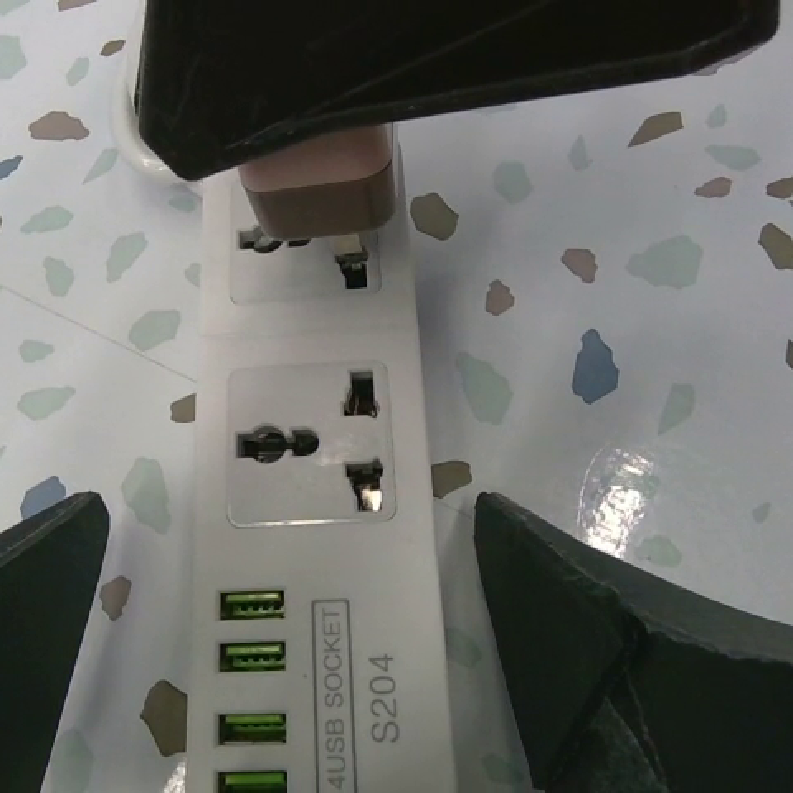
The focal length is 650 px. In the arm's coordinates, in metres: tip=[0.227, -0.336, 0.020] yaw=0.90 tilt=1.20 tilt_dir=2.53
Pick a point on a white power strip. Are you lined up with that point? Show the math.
White power strip: at (319, 694)
Going straight down, the gripper lands at: (288, 508)
Error right in the image ≈ 0.010 m
Error up in the image ≈ -0.038 m
Image right, in the arm's axes = (cos(yaw), sin(yaw)) = (cos(0.90), sin(0.90)) = (0.622, 0.783)
Image up, in the arm's axes = (-sin(yaw), cos(yaw)) = (-0.783, 0.622)
Move = error right × image right + error up × image up = 0.010 × (0.622, 0.783) + (-0.038) × (-0.783, 0.622) = (0.036, -0.016) m
New position = tip + move = (0.227, -0.336) + (0.036, -0.016) = (0.263, -0.352) m
Distance to move = √(0.036² + (-0.016)²) = 0.039 m
Lined up (within 0.02 m)? 0.039 ≥ 0.02, so no
